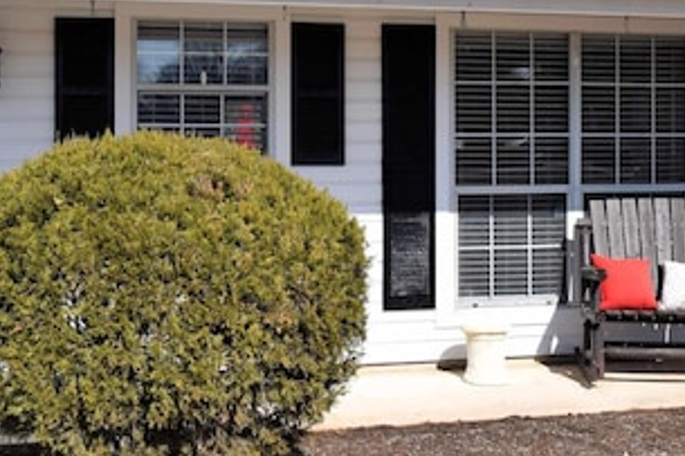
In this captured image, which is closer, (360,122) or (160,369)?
(160,369)

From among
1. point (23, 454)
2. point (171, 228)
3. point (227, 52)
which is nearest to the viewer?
point (171, 228)

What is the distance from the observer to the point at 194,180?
5.04 m

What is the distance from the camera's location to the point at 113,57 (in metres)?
7.50

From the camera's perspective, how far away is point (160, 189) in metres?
4.97

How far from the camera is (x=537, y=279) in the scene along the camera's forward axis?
27.9 ft

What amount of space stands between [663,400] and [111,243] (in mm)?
3871

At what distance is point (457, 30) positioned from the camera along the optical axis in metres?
8.18

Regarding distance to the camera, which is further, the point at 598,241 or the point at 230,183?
the point at 598,241

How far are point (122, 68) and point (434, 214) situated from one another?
2.19 metres

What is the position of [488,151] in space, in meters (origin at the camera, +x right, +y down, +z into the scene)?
(0.95, -0.50, 8.32)

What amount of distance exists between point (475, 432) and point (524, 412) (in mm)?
638

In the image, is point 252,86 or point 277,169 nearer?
point 277,169

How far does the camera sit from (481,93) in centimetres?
828

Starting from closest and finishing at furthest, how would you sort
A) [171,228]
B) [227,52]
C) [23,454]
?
[171,228]
[23,454]
[227,52]

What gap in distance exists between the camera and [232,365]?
16.4 feet

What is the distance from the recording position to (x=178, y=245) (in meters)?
4.87

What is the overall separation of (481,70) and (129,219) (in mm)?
3947

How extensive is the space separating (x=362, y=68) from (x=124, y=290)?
3.52 metres

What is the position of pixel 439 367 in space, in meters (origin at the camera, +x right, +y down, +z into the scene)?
(0.62, 0.89, 8.23)

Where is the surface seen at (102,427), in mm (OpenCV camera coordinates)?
(-939, 779, 4960)

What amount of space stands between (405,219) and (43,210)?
351 cm

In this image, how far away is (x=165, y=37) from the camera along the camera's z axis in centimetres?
764
